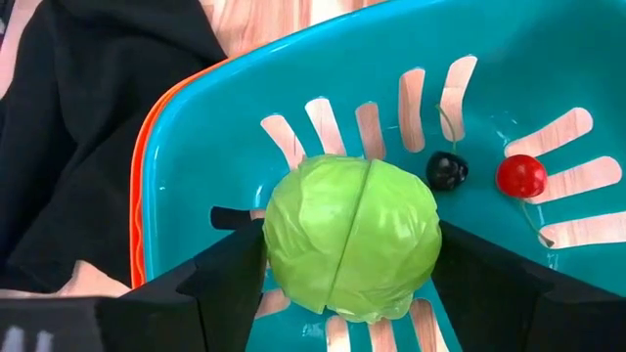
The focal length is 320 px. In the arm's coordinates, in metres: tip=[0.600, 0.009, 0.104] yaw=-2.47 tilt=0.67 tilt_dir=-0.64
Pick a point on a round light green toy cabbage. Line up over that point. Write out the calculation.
Round light green toy cabbage: pixel (350, 228)
Going straight down, the gripper lands at: (350, 230)
Error right in the image ≈ 0.004 m
Error up in the image ≈ -0.003 m
Image right, in the arm's axes = (cos(yaw), sin(yaw)) = (cos(-2.47), sin(-2.47)) = (-0.783, -0.622)
Image up, in the arm's axes = (-sin(yaw), cos(yaw)) = (0.622, -0.783)
Move = error right * image right + error up * image up = 0.004 * (-0.783, -0.622) + (-0.003) * (0.622, -0.783) = (-0.005, 0.000) m
New position = tip + move = (0.600, 0.009) + (-0.005, 0.000) = (0.595, 0.009) m
Length of the move = sqrt((-0.005)^2 + 0.000^2) = 0.005 m
Lined up to begin with (within 0.02 m)? 0.005 < 0.02, so yes
